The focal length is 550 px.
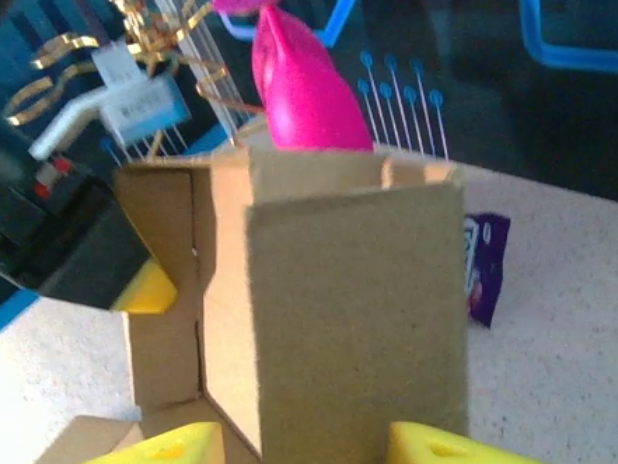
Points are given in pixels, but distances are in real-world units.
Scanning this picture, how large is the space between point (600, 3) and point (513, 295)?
24.9cm

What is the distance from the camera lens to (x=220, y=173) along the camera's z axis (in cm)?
25.5

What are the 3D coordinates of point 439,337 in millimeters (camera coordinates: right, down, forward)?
(23, 19, 97)

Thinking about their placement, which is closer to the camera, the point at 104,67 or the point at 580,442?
the point at 104,67

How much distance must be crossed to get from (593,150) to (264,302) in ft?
1.722

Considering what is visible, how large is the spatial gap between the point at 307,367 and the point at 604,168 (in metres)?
0.527

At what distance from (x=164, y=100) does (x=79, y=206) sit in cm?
6.8

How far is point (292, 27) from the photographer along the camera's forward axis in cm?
46.3

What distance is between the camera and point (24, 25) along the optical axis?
28.10 inches

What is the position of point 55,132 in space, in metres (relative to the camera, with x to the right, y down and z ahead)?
(-0.124, -0.048, 0.264)

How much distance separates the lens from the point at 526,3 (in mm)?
473

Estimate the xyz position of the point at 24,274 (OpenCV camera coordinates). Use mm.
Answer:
(-142, 21, 268)

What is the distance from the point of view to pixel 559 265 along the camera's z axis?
1.675ft

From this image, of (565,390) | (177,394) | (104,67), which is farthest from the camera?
(565,390)

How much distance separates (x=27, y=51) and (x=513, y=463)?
81.4 centimetres

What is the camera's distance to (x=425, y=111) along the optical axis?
0.646 meters

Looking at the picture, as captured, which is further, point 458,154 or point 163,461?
point 458,154

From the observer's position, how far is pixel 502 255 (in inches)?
21.18

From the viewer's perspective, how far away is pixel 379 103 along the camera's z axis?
696mm

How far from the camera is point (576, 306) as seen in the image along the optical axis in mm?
475

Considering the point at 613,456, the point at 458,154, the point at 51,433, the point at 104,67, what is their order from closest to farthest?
1. the point at 104,67
2. the point at 613,456
3. the point at 51,433
4. the point at 458,154

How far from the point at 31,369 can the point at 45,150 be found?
0.496 m

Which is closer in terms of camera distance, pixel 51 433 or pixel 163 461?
pixel 163 461
